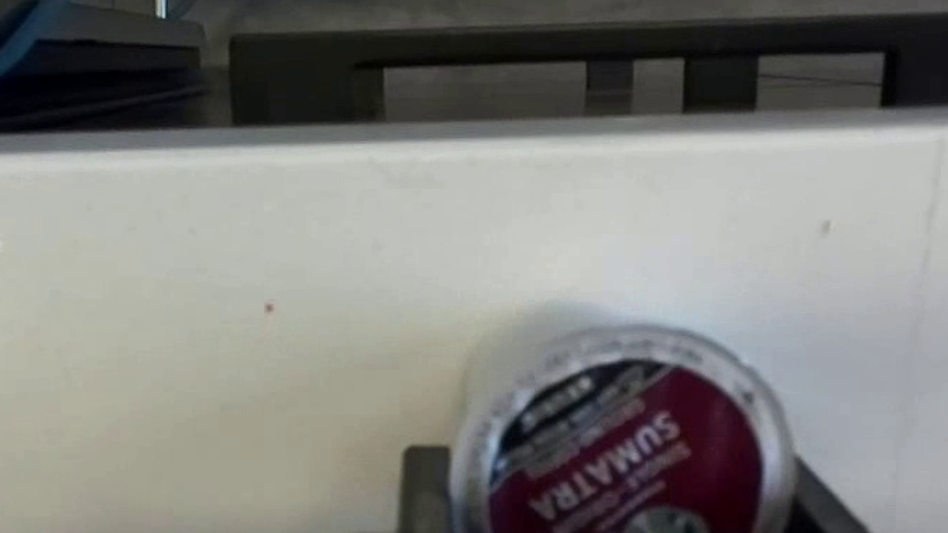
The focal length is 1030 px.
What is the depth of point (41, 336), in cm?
18.8
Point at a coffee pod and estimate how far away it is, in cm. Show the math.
Position in the image: (625, 489)
Edges: (452, 486), (794, 486)
Apparent size = 794 − 452 = 342 px
True size ≈ 4.9 cm
Depth = focal length × true size / apparent size = 1030 × 4.9 / 342 = 14.8 cm
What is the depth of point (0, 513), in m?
0.201
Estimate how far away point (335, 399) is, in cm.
19.3
